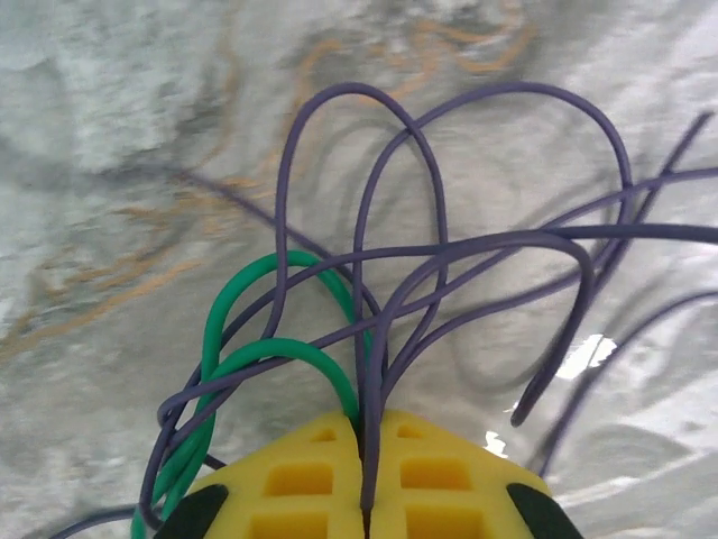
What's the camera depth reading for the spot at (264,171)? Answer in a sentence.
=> Seen from the camera, the spot at (264,171) lies at a depth of 9.1 cm.
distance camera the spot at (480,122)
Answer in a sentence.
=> The spot at (480,122) appears at a camera distance of 9.0 cm.
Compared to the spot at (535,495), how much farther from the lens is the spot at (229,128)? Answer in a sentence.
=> Along the optical axis, the spot at (229,128) is offset behind the spot at (535,495) by 3.0 cm.
